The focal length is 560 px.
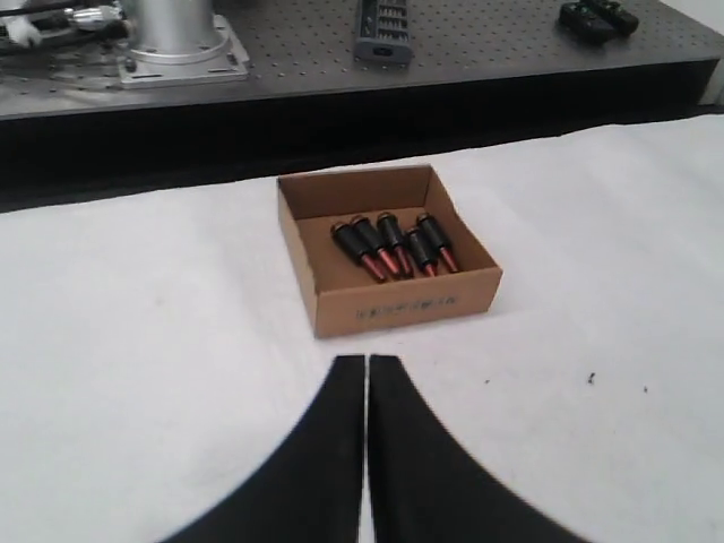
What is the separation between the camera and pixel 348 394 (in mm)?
96

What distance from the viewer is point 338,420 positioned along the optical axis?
0.288 feet

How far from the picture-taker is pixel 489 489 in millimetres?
71

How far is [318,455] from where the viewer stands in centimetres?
7.8

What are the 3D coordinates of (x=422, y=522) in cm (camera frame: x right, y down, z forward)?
(0.7, 3.0, 6.2)

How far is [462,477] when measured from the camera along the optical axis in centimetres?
7.3

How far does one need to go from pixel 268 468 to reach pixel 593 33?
829mm

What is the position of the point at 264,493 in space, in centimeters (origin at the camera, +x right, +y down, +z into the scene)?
(-1.2, 3.0, 6.8)

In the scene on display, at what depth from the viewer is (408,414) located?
3.53 inches

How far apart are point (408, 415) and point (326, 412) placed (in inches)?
0.52

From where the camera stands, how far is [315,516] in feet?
0.21

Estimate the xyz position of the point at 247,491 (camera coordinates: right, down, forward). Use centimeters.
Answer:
(-1.4, 3.0, 7.0)

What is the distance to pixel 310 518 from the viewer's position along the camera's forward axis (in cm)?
6.3

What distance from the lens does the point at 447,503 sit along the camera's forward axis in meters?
0.07
